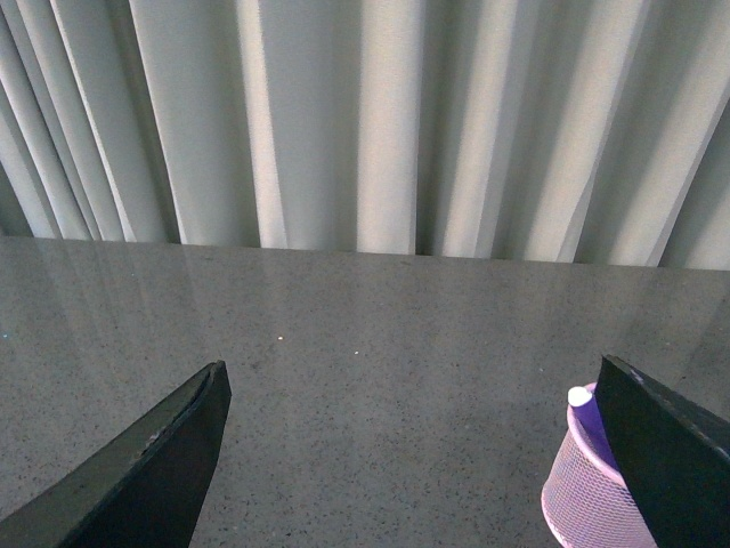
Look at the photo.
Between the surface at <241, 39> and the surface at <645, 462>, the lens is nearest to the surface at <645, 462>.
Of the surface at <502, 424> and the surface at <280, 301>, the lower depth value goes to the surface at <502, 424>.
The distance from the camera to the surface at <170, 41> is 21.1 inches.
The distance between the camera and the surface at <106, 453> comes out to 2.7 inches.
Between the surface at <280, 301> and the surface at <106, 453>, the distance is 19.8 inches.
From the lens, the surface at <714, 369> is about 19.0 inches away.
